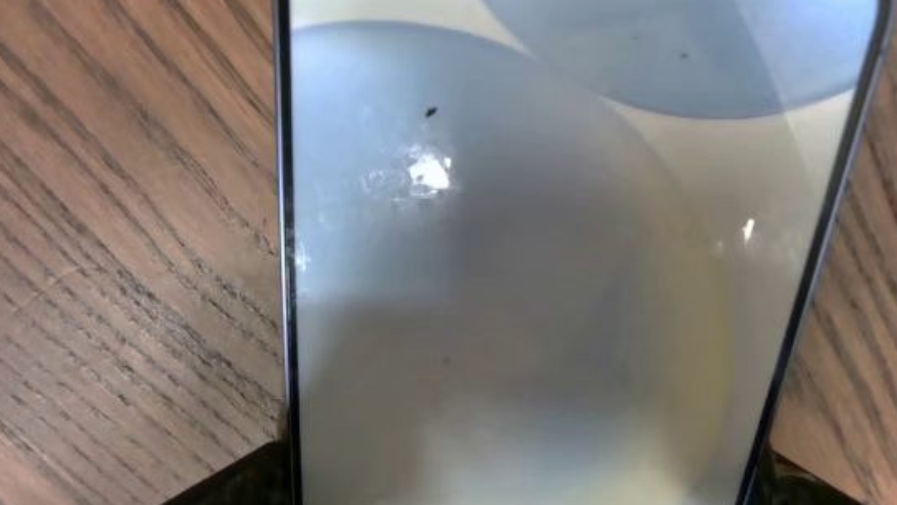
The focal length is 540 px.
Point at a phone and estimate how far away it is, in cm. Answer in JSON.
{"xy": [565, 156], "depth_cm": 7.5}
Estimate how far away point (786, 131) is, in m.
0.076
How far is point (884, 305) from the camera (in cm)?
8.9
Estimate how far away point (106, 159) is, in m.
0.081
